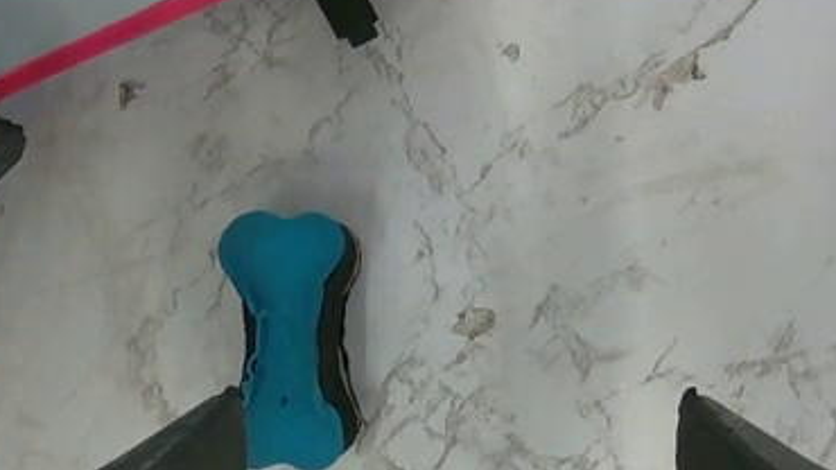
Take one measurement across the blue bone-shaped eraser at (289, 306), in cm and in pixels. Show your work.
Physical size: about 7.0 cm
Edge pixels: (289, 218), (289, 466)
Apparent size = 466 - 218 = 248 px
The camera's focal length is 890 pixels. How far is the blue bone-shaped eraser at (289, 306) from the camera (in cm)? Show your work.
Depth = focal length * physical size / apparent size = 890 * 7.0 / 248 = 25.1 cm
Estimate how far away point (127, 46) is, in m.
0.273
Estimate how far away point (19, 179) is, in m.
0.274
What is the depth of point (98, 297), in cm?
27.2
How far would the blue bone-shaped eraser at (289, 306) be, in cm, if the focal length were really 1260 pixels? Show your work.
Depth = focal length * physical size / apparent size = 1260 * 7.0 / 248 = 35.6 cm
